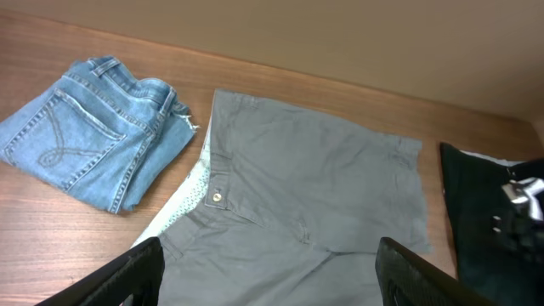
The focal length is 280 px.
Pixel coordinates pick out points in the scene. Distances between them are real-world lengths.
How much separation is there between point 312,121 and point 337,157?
0.330 ft

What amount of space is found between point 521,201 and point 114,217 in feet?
2.228

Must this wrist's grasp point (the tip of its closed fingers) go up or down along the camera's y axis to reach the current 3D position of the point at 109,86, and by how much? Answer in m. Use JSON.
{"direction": "up", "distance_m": 0.151}

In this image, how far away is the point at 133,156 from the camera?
0.440 metres

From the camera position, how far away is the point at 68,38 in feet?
1.843

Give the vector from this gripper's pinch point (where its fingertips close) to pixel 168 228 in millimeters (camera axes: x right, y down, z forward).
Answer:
(-174, 93, 370)

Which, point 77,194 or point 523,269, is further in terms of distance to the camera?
point 523,269

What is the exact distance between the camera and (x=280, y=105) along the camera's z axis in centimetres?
63.6

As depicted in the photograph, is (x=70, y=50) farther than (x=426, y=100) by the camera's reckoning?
No

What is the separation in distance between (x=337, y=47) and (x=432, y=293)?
0.626m

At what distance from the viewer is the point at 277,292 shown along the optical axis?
470 millimetres

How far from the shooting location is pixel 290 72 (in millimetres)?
690

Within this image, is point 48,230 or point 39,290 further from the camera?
point 48,230

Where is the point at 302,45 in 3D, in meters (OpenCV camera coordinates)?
(0.067, -0.241, 0.613)

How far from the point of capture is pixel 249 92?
0.630m

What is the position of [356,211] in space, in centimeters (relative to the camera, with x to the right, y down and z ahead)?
(17.7, 12.1, 57.8)

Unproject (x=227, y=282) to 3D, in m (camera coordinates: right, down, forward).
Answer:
(-0.074, 0.214, 0.455)

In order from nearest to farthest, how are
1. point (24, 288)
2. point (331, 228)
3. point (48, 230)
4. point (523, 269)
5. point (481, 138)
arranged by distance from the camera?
point (24, 288) → point (48, 230) → point (331, 228) → point (523, 269) → point (481, 138)

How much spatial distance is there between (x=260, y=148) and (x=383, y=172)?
297mm

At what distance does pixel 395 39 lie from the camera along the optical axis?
0.593m

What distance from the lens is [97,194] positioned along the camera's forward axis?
0.409 metres

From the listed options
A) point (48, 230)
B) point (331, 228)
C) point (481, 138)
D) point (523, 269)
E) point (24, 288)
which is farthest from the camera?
point (481, 138)

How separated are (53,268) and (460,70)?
91.5cm

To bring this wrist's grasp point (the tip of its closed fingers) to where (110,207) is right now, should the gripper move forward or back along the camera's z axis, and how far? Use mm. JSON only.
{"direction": "forward", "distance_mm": 324}

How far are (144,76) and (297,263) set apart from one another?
484 mm

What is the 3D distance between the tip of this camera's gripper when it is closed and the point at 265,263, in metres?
0.421

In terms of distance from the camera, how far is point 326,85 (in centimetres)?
70.6
